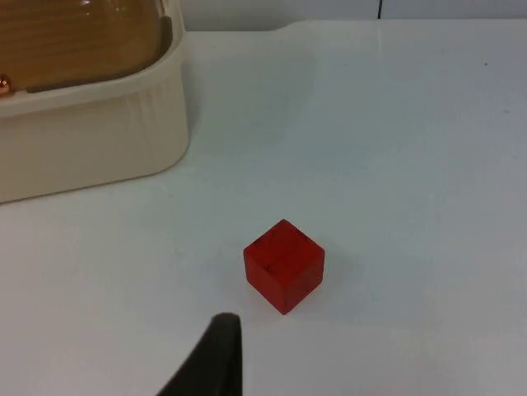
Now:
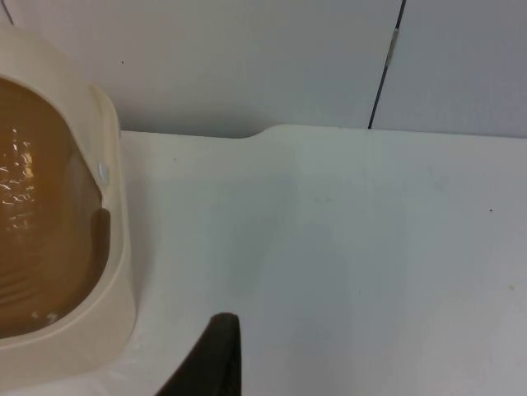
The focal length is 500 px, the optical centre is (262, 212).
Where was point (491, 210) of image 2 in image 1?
[490, 63]
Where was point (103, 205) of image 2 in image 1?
[166, 14]
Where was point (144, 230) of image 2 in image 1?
[191, 90]
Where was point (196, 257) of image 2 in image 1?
[236, 105]
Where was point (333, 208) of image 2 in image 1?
[352, 68]
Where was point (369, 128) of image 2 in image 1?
[378, 18]
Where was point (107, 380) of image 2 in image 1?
[167, 180]
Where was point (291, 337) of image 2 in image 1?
[320, 148]
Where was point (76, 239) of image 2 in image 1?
[147, 18]
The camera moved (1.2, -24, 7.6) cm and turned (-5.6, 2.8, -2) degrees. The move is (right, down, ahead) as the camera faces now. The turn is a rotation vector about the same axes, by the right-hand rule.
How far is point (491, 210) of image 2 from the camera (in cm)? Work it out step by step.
Match in image 1: (490, 63)
Lens distortion: small
With the camera's turn undone = (490, 63) rotated by (5.6, -2.8, 2) degrees = (474, 20)
Disparity in y = 20 - 210 = -190 px
Pixels from centre = 20 - 212 = -192 px
Depth = (focal length * move down - pixels from centre * move ahead) / disparity = (500 * (-24) - (-192) * 7.6) / (-190) = (-12000 - (-1459.2)) / (-190) = -10540.8 / (-190) = 55.5 cm
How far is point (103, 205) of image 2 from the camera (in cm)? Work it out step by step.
Match in image 1: (166, 14)
Lens distortion: small
With the camera's turn undone = (166, 14) rotated by (5.6, -2.8, 2) degrees = (144, -51)
Disparity in y = -51 - 205 = -256 px
Pixels from centre = -51 - 212 = -263 px
Depth = (focal length * move down - pixels from centre * move ahead) / disparity = (500 * (-24) - (-263) * 7.6) / (-256) = (-12000 - (-1998.8)) / (-256) = -10001.2 / (-256) = 39.1 cm
